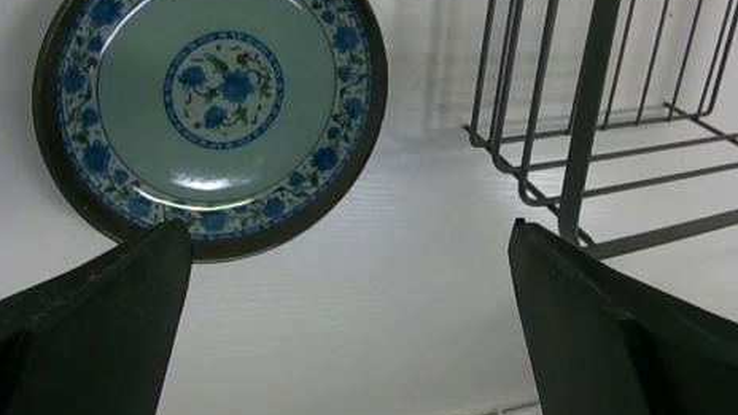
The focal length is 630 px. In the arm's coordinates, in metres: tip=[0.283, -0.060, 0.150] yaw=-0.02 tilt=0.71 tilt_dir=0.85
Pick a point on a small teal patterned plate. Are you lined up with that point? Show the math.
Small teal patterned plate: at (210, 83)
Spot straight below the gripper: (194, 97)
Gap right in the image ~ 0.008 m
Gap up in the image ~ 0.005 m
Image right, in the arm's axes = (cos(yaw), sin(yaw)) = (cos(-0.02), sin(-0.02)) = (1.000, -0.020)
Image up, in the arm's axes = (-sin(yaw), cos(yaw)) = (0.020, 1.000)
Move = gap right * image right + gap up * image up = 0.008 * (1.000, -0.020) + 0.005 * (0.020, 1.000) = (0.008, 0.005) m
Target = tip + move = (0.283, -0.060) + (0.008, 0.005) = (0.291, -0.055) m
Distance to move = sqrt(0.008**2 + 0.005**2) = 0.009 m
Lined up (within 0.02 m)? 0.009 < 0.02, so yes
